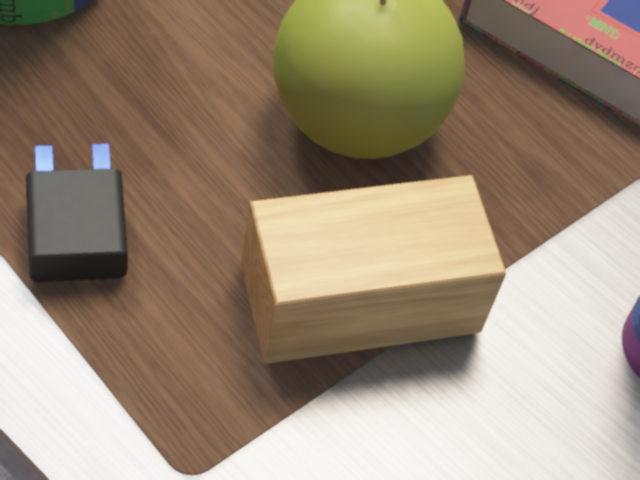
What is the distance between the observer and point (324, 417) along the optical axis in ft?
1.802

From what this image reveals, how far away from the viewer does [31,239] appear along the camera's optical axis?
55.3 cm

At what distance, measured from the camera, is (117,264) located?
56.0 cm

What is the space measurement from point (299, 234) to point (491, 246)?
70 millimetres

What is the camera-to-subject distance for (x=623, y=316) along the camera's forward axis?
59.0 centimetres

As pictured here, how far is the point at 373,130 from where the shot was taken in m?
0.573

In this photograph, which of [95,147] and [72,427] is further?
[95,147]

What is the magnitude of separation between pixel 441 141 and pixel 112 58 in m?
0.142

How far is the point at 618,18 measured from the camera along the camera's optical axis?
641mm

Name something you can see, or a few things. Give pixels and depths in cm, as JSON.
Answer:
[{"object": "block", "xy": [369, 267], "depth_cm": 53.3}]

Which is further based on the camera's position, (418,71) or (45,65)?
(45,65)

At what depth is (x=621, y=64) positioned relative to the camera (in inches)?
24.68

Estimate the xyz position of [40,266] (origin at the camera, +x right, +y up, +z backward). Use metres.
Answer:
(-0.104, -0.010, -0.554)

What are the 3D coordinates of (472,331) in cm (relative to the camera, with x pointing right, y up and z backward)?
(5.8, -3.5, -57.3)

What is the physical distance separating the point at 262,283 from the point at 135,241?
0.066 meters

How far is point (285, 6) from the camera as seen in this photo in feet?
2.154

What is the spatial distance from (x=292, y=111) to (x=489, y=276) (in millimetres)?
107
